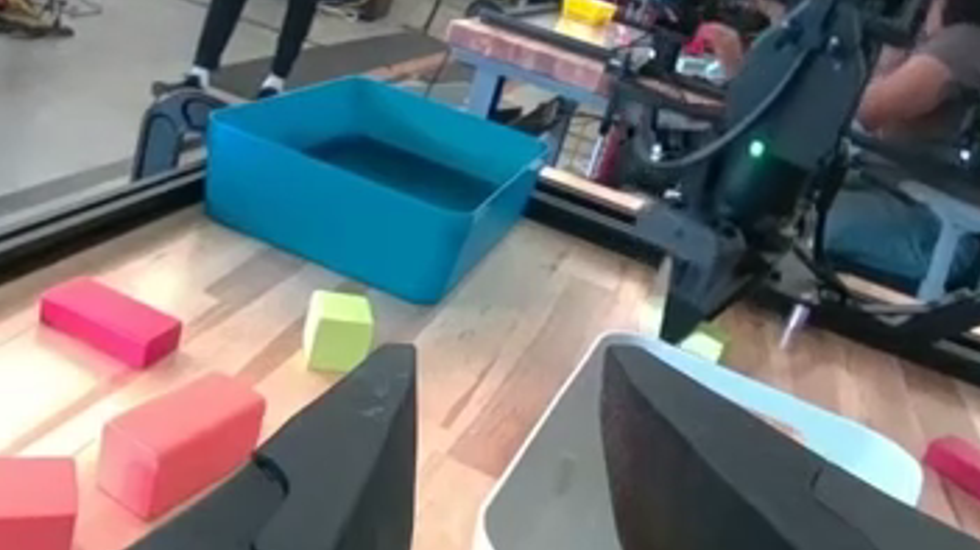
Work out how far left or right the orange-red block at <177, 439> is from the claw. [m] It's 0.110 metres to the left.
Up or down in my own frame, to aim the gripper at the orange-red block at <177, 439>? Go down.
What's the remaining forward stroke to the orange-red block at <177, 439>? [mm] Roughly 195 millimetres.
